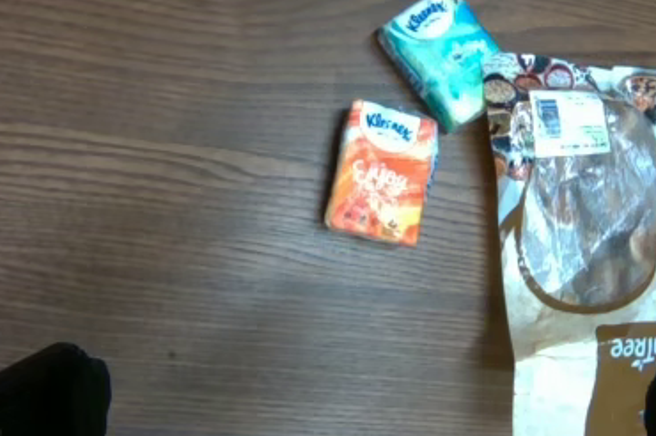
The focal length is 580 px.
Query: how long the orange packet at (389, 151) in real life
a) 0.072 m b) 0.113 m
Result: a) 0.072 m
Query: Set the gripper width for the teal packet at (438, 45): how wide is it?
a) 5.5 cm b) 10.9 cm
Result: a) 5.5 cm
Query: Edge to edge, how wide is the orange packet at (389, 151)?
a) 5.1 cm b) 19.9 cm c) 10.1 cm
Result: a) 5.1 cm
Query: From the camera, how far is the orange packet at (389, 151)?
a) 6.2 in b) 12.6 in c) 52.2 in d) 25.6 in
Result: b) 12.6 in
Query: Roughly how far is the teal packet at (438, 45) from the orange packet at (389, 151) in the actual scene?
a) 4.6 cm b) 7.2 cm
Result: b) 7.2 cm
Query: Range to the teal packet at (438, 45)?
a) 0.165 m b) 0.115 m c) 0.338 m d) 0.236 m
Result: c) 0.338 m
